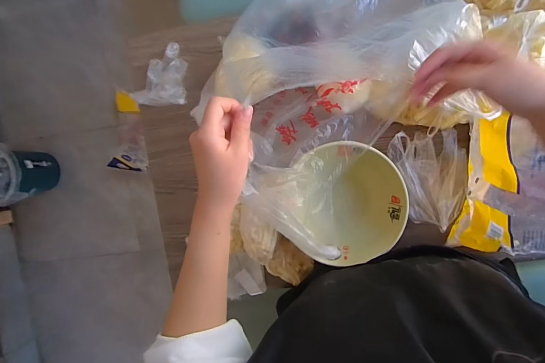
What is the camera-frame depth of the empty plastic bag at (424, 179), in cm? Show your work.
Opposite edges: (444, 129), (444, 232)
True span across the line of sight ≈ 18.9 cm
Apparent span = 232 - 129 = 103 px
Focal length ≈ 330 px
Depth = focal length × true span / apparent span = 330 × 18.9 / 103 = 60.6 cm
